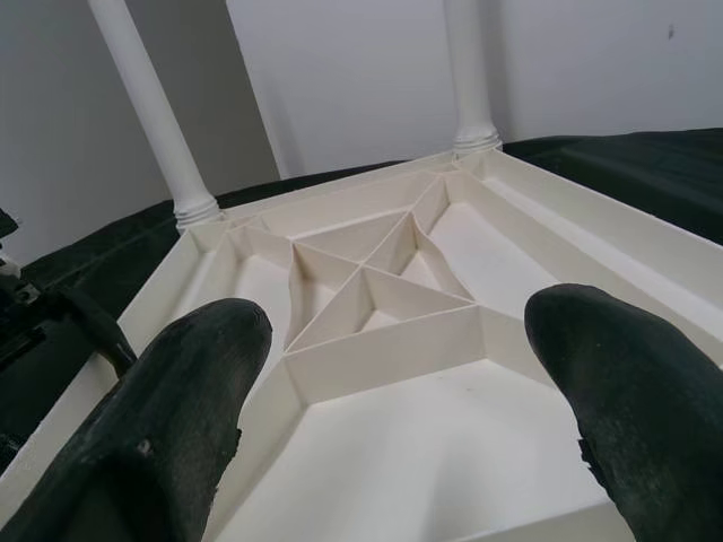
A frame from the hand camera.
The Euclidean distance from point (447, 33) to the underside located at (373, 282) measures 390mm.
In this image, the depth of point (223, 404) is roughly 78mm.
The camera depth at point (620, 385) is 72mm.
Measured from the camera, the underside located at (373, 282) is 284mm away.
Measured from the camera, point (447, 33) is 534mm away.
The camera sees point (660, 411) at a depth of 65mm.
Between point (383, 395) and point (296, 131), the one more in the foreground is point (383, 395).
In this image, the depth of point (578, 209) is roughly 324mm.
